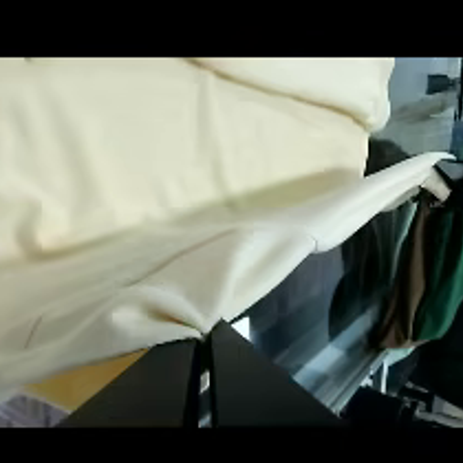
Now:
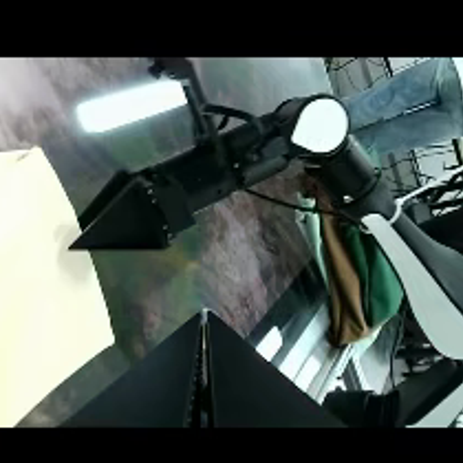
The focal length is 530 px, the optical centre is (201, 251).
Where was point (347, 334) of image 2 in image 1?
[389, 338]
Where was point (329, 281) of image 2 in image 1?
[395, 279]
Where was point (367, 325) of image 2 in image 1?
[412, 335]
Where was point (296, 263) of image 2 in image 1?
[374, 248]
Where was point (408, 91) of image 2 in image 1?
out of view
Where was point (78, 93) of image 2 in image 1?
out of view
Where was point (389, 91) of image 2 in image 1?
out of view
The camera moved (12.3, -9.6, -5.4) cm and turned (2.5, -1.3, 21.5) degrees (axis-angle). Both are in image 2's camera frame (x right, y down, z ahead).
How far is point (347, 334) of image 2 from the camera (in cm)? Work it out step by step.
In image 1: (389, 338)
Lens distortion: small
Without the rotation = (389, 338) rotated by (-2.5, 1.3, -21.5) degrees = (427, 284)
Parallax in x = 427 − 347 = 80 px
Pixels from centre = 427 − 201 = 226 px
Depth = (focal length × move right − pixels from centre × move ahead) ÷ parallax = (530 × 12.3 − 226 × (-5.4)) ÷ 80 = (6519 − (-1220.4)) ÷ 80 = 7739.4 ÷ 80 = 96.7 cm
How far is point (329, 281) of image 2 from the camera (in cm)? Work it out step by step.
In image 1: (395, 279)
Lens distortion: small
Without the rotation = (395, 279) rotated by (-2.5, 1.3, -21.5) degrees = (410, 226)
Parallax in x = 410 − 329 = 81 px
Pixels from centre = 410 − 201 = 209 px
Depth = (focal length × move right − pixels from centre × move ahead) ÷ parallax = (530 × 12.3 − 209 × (-5.4)) ÷ 81 = (6519 − (-1128.6)) ÷ 81 = 7647.6 ÷ 81 = 94.4 cm
